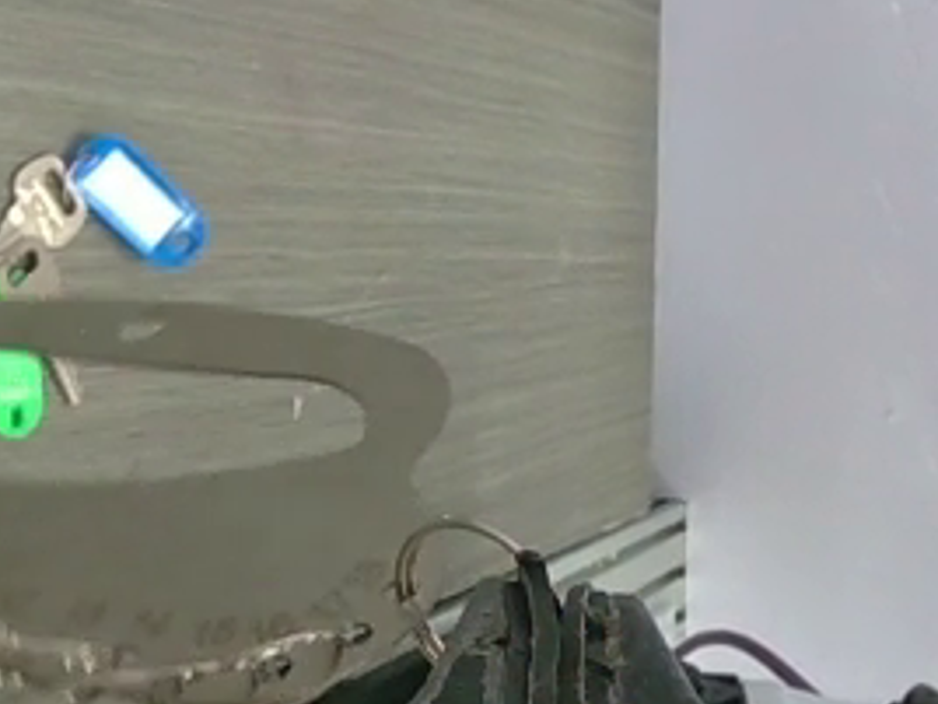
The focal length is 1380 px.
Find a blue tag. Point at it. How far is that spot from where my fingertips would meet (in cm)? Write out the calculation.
Where the fingertips would meet: at (560, 617), depth ~ 14.9 cm
Blue tag: at (117, 180), depth ~ 40.3 cm
Forward = object depth - fingertip depth = 40.3 - 14.9 = 25.4 cm
Right of the fingertips ~ -13.6 cm
Down from the fingertips ~ -9.7 cm
Distance = sqrt(forward**2 + right**2 + down**2) = sqrt(25.4**2 + (-13.6)**2 + (-9.7)**2) = 30.4 cm
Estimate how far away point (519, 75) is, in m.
0.646
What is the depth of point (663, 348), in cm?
85.8
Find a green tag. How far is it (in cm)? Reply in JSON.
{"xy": [8, 373], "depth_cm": 37.9}
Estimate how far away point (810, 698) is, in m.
0.541
